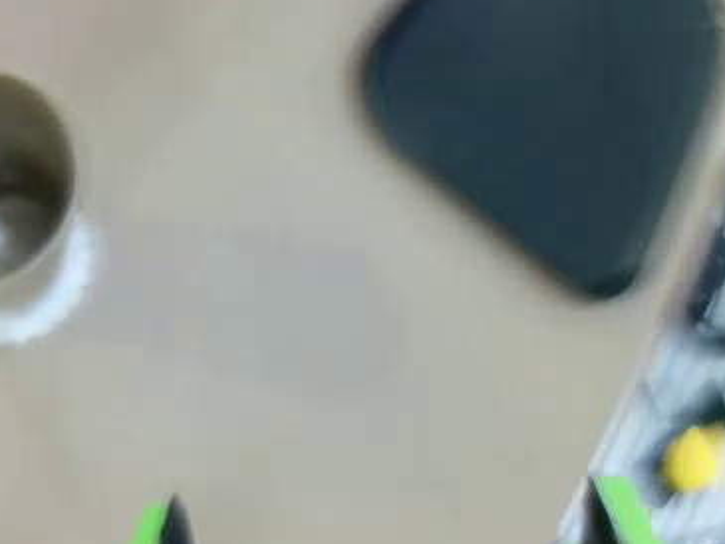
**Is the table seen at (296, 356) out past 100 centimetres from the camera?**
no

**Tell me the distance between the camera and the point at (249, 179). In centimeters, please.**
42.6

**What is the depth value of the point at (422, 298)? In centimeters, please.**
45.5

